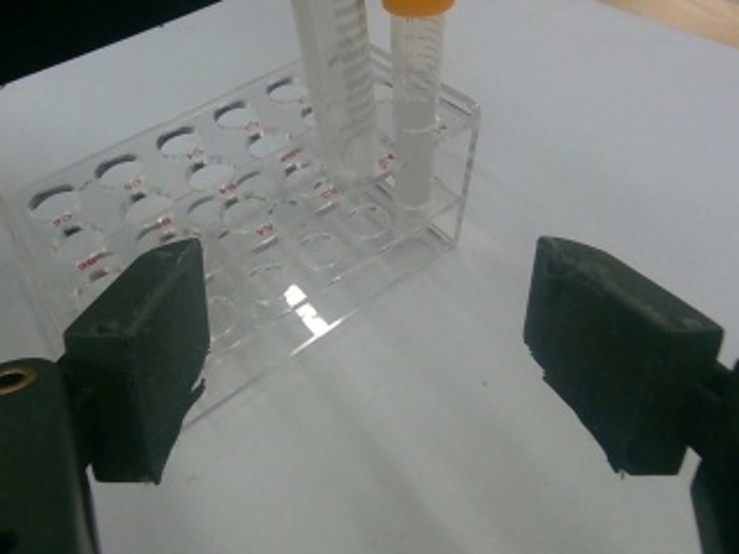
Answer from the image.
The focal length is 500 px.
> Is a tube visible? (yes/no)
Yes
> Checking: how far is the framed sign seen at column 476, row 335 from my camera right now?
There isn't a framed sign in this view.
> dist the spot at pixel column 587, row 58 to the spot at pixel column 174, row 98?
Around 0.265 metres
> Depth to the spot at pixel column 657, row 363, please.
Around 0.074 metres
